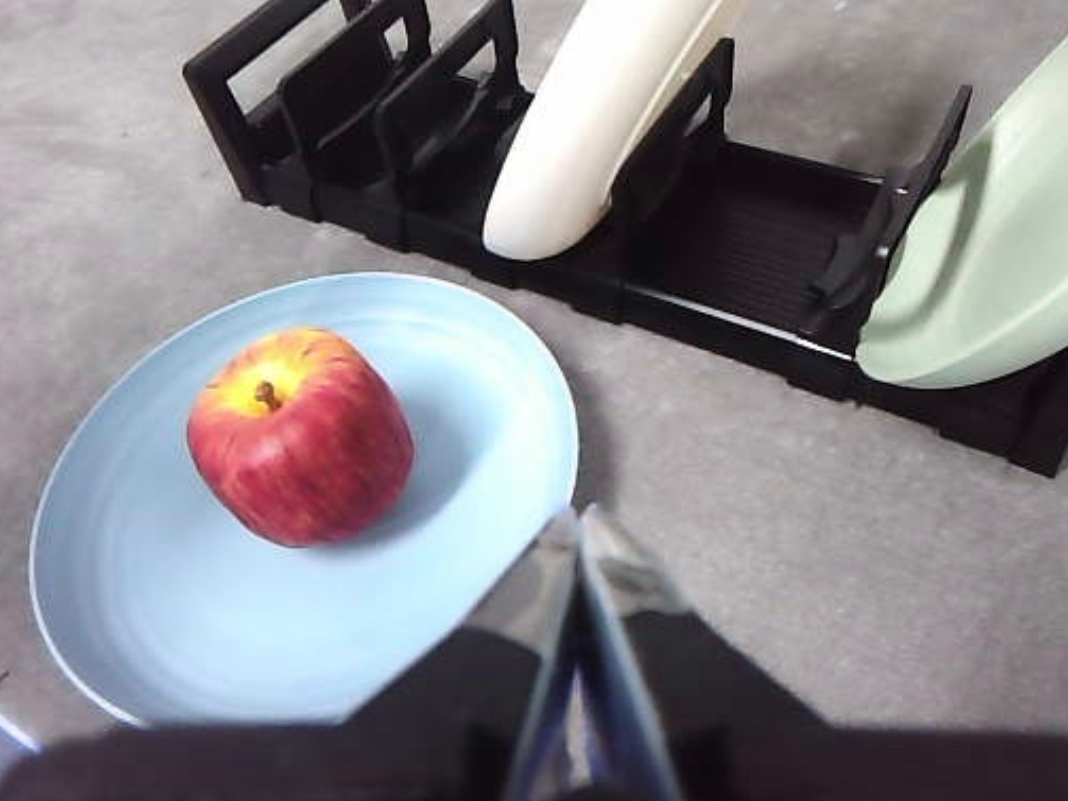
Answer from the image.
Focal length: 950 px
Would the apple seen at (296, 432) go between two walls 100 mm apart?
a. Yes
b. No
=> a
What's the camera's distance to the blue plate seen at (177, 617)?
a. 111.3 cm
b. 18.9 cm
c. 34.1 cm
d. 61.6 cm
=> c
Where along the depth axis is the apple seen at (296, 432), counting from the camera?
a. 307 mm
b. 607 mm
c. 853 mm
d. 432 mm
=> a
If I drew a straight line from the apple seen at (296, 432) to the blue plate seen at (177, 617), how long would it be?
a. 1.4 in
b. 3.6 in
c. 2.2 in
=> b
